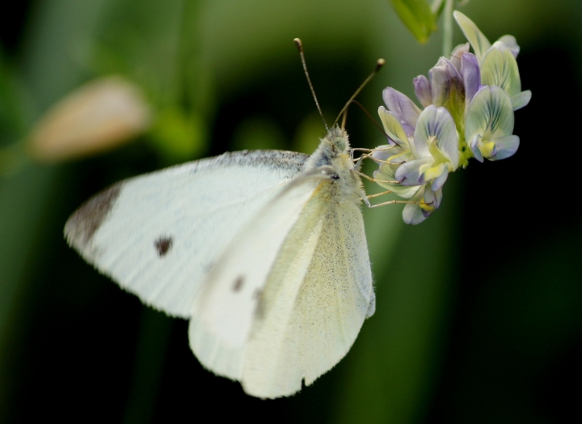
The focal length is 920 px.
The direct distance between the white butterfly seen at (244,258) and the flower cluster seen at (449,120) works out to 2.6 centimetres.
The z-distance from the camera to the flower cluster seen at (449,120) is 8.6 centimetres.
